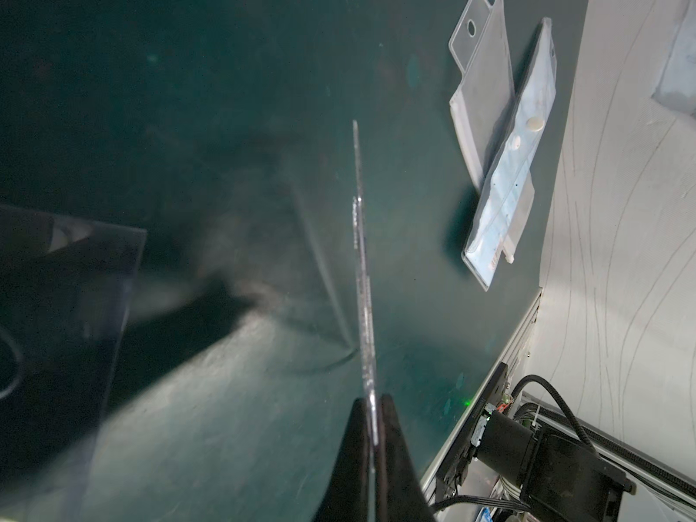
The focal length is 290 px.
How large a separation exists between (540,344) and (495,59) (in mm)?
596

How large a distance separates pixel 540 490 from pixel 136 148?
1.423 feet

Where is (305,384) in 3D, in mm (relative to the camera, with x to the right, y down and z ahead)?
(-19, 53, 138)

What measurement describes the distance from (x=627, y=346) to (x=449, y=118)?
58.1 centimetres

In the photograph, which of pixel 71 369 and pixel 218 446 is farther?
pixel 218 446

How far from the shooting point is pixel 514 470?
334 mm

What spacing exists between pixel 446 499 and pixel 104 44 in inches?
16.16

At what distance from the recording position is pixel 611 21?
350 mm

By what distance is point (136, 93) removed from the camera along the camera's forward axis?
0.072m

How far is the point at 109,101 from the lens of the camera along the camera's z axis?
6.9 cm

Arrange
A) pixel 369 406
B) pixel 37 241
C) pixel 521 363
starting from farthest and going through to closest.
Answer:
pixel 521 363, pixel 369 406, pixel 37 241

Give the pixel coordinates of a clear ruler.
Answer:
(363,272)

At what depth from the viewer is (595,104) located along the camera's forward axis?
39.3 cm

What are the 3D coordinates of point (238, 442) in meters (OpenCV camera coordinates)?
(-0.042, 0.065, 0.119)

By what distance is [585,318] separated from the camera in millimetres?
518

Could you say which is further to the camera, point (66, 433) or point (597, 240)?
point (597, 240)

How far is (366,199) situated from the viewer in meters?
0.136

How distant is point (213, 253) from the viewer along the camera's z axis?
9.4 centimetres
